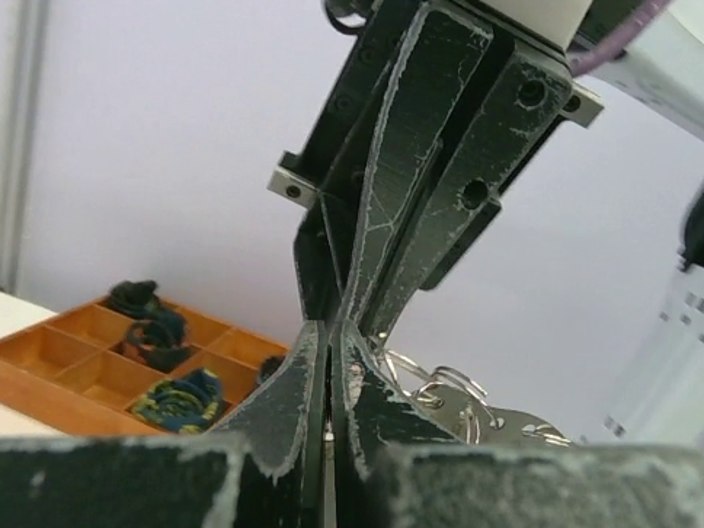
Q1. What's farther from the viewpoint: the surface at (698, 184) or the surface at (655, 428)?
A1. That would be the surface at (698, 184).

Q2. How far back from the lens is the surface at (581, 192)? No need to be exact.
A2. I'd say 687 millimetres.

Q3. The surface at (154, 216) and the surface at (581, 192): distance? No need to be exact.
A3. Around 560 millimetres.

Q4. What's the distance from my viewpoint to the surface at (154, 216)? No need to be exact.
A4. 786 millimetres.

